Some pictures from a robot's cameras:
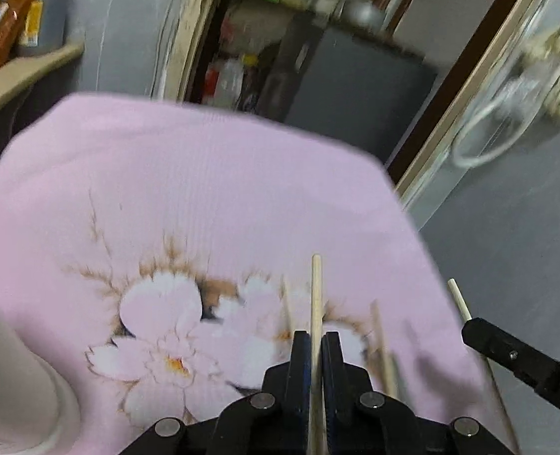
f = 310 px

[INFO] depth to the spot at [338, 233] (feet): 0.9
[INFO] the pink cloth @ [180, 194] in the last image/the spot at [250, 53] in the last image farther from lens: spot at [250, 53] in the last image
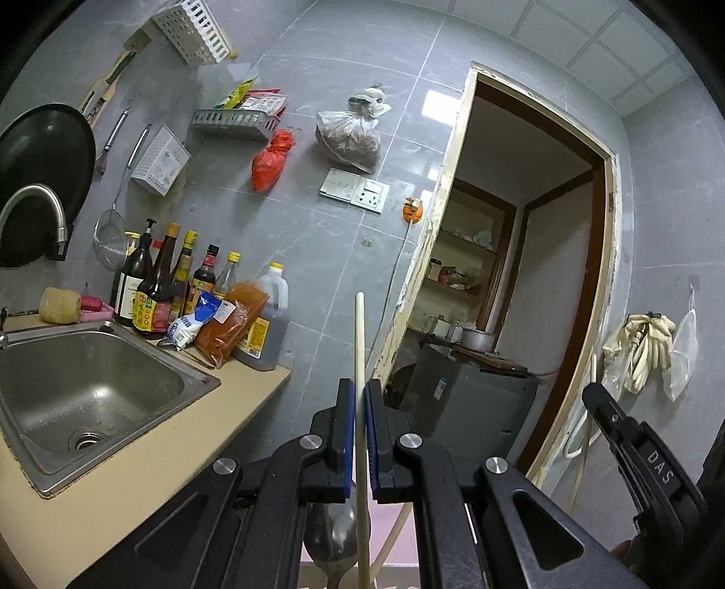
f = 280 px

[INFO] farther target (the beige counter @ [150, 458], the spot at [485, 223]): spot at [485, 223]
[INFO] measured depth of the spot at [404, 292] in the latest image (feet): 2.4
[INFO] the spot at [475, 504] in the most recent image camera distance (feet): 0.2
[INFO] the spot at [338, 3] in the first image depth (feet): 4.7
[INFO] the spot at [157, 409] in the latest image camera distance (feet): 1.0
